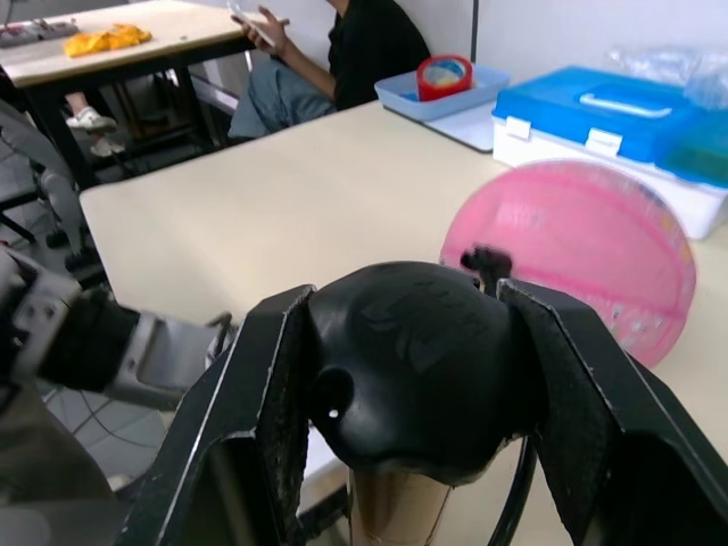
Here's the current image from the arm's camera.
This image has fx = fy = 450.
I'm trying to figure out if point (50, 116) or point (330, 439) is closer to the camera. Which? point (330, 439)
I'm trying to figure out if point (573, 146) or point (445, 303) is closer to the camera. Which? point (445, 303)
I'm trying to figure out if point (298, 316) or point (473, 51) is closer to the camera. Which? point (298, 316)
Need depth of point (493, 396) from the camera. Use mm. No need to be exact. 71
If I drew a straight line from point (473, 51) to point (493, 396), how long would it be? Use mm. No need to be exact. 1127
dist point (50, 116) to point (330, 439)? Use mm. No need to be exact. 1492
